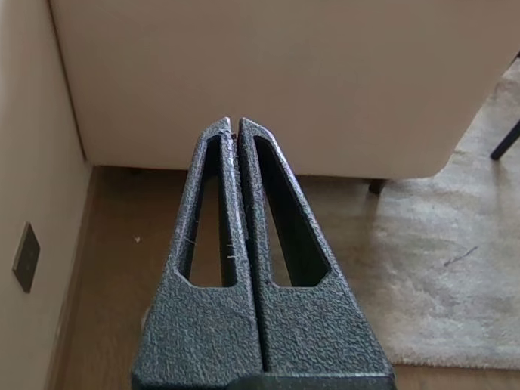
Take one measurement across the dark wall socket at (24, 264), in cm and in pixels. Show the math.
True size ≈ 8.6 cm
Edge pixels: (20, 284), (33, 230)
Size in the image = √((33 - 20)² + (284 - 230)²) = 56 px
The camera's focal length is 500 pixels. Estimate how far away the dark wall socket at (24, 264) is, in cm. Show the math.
Distance = focal length × true size / size in the image = 500 × 8.6 / 56 = 76.8 cm
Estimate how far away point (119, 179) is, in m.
1.33
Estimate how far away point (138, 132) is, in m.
1.07
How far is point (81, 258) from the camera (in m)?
1.12
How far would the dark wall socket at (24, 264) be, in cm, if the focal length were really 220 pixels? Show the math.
Distance = focal length × true size / size in the image = 220 × 8.6 / 56 = 33.8 cm
